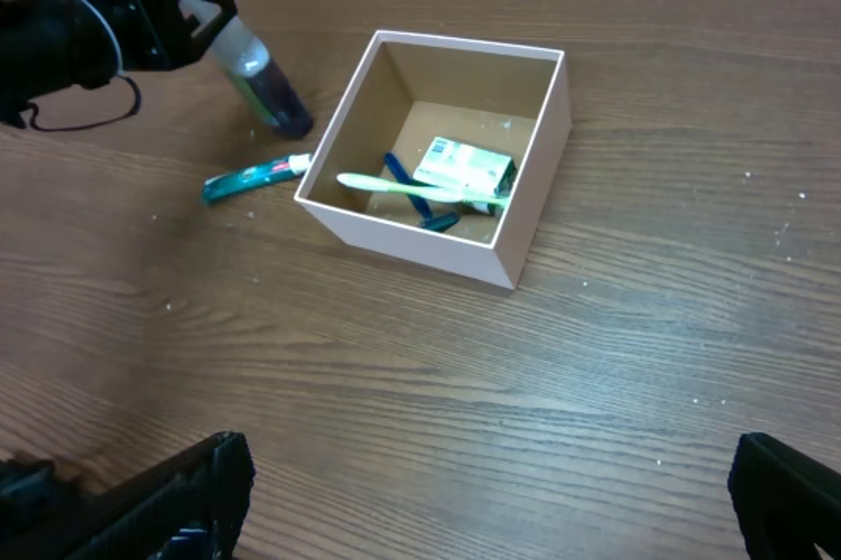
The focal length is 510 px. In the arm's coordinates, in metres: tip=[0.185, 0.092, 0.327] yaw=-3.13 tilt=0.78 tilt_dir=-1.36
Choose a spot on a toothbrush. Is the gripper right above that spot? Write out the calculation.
Toothbrush: pixel (357, 181)
Where the gripper would land: (567, 456)
Error right in the picture ~ -0.179 m
Error up in the picture ~ 0.242 m
Picture right, in the arm's axes = (cos(yaw), sin(yaw)) = (cos(-3.13), sin(-3.13)) = (-1.000, -0.012)
Picture up, in the arm's axes = (-sin(yaw), cos(yaw)) = (0.012, -1.000)
Move = error right * picture right + error up * picture up = -0.179 * (-1.000, -0.012) + 0.242 * (0.012, -1.000) = (0.182, -0.240) m
Goal = tip + move = (0.185, 0.092) + (0.182, -0.240) = (0.367, -0.148) m
Length of the move = sqrt(0.182**2 + (-0.240)**2) = 0.301 m
Lined up (within 0.02 m)? 0.301 >= 0.02, so no
